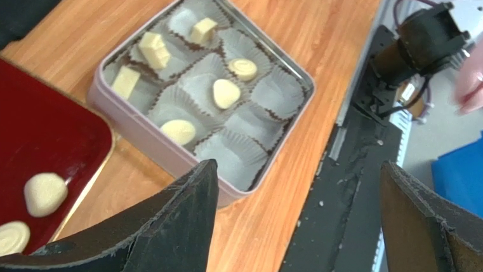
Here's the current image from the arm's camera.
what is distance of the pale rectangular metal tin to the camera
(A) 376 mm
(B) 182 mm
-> A
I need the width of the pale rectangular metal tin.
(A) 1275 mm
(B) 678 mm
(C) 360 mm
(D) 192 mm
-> D
